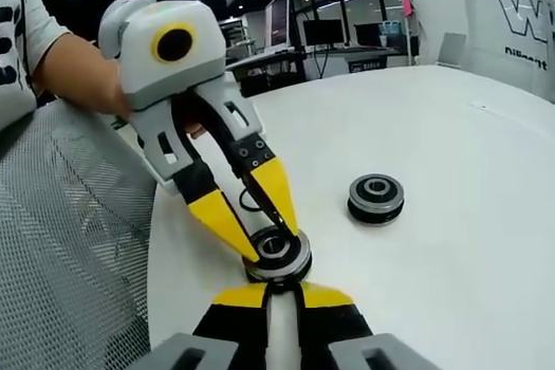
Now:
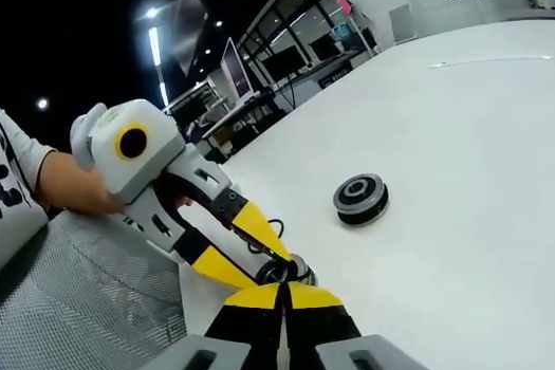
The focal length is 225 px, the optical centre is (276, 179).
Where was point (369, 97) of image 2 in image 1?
[403, 101]
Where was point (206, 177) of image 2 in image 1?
[235, 113]
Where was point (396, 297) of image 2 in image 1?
[388, 312]
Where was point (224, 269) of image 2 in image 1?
[226, 221]
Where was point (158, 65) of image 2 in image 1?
out of view
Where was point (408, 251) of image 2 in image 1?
[409, 270]
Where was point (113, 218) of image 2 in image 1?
[102, 118]
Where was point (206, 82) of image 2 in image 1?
[240, 20]
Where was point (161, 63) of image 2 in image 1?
out of view
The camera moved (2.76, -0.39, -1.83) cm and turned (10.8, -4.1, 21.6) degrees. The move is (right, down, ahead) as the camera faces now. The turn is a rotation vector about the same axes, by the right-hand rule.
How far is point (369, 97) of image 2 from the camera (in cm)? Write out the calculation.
Same point in image 1: (403, 101)
Lens distortion: too large to triangulate
Estimated depth: about 40.5 cm
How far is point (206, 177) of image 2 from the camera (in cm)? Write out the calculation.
Same point in image 1: (235, 113)
Lens distortion: small
With the camera's turn undone = (235, 113) rotated by (-10.8, 4.1, -21.6) degrees = (239, 172)
Shift in x = 239 - 206 = 33 px
Pixels from centre = 239 - 276 = -37 px
Depth = (focal length * move right - pixels from centre * move ahead) / shift = (225 * 2.76 - (-37) * (-1.83)) / 33 = (621 - 67.71) / 33 = 553.29 / 33 = 16.8 cm
